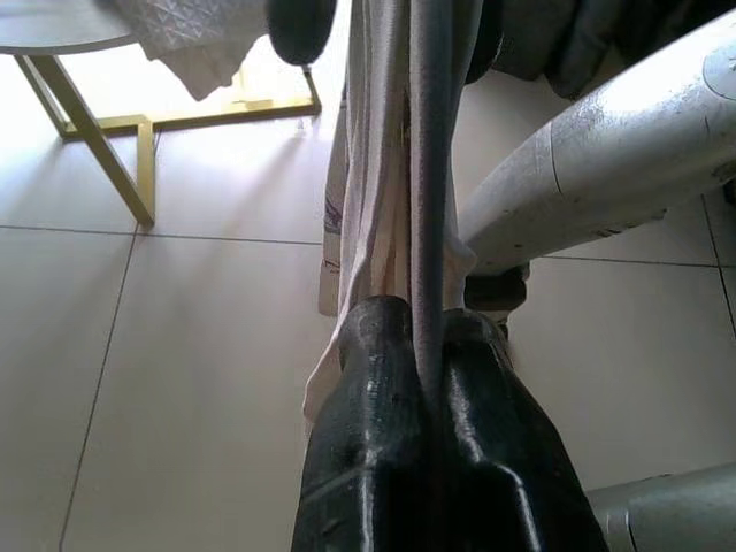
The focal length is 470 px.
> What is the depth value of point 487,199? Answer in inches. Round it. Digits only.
16
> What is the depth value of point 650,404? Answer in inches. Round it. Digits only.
32
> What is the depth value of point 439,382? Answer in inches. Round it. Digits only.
3
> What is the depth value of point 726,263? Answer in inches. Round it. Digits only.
35
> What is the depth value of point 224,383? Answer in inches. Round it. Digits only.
31
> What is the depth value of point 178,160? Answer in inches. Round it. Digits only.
35
